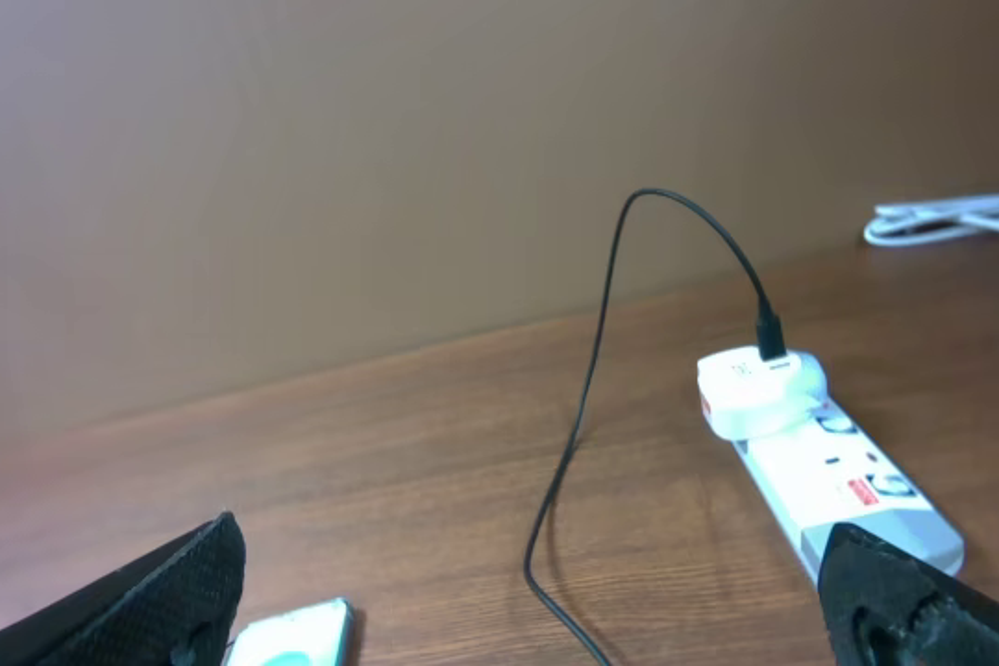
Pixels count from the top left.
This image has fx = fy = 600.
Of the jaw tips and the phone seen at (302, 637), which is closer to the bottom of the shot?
the phone seen at (302, 637)
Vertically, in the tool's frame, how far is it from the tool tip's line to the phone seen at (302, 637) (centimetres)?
down 21.3 cm
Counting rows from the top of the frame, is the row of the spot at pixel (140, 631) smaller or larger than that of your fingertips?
larger
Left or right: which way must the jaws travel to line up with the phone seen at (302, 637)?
left
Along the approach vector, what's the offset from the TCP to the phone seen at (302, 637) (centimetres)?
about 15.2 cm
